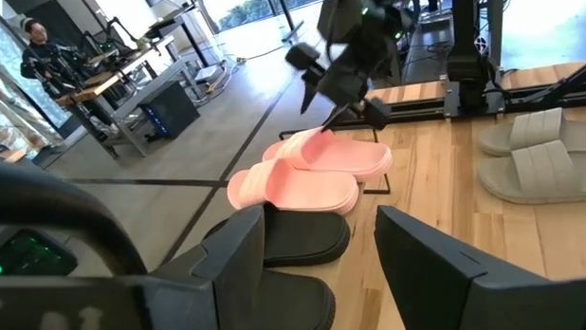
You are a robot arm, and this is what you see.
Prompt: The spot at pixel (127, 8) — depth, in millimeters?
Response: Approximately 3725 mm.

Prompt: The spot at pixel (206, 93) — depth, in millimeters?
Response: Approximately 4082 mm.

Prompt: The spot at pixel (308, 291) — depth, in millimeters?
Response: Approximately 361 mm.

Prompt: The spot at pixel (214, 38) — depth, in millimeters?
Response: Approximately 4859 mm.

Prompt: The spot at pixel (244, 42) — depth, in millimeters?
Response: Approximately 5013 mm.

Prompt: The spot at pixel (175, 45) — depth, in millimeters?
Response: Approximately 4372 mm.

